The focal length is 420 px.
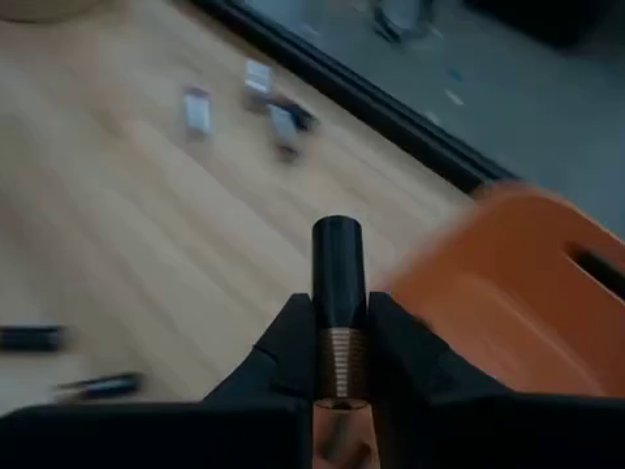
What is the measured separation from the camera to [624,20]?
233.6 centimetres

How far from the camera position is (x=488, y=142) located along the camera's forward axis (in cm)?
165.9

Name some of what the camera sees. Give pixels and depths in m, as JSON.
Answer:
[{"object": "orange bin", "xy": [521, 293], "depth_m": 0.272}, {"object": "black-and-copper battery", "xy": [337, 293], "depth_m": 0.098}]

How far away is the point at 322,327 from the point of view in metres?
0.093

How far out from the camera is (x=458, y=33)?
6.807 feet

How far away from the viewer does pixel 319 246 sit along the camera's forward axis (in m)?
0.110

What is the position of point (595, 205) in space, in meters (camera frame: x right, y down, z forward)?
(0.995, -0.103, 1.541)

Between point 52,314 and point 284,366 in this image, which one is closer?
point 284,366

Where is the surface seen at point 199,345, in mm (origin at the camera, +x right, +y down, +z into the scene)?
(-65, 64, 241)

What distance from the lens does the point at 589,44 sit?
84.83 inches

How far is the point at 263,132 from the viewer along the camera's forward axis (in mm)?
343

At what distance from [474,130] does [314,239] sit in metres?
1.738

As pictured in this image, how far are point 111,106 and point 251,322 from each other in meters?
0.221

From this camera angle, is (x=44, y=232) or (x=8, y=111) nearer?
(x=44, y=232)

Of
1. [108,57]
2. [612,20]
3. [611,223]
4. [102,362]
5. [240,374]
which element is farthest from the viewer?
[612,20]

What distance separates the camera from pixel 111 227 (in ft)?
0.904

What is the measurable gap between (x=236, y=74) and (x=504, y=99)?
1740mm
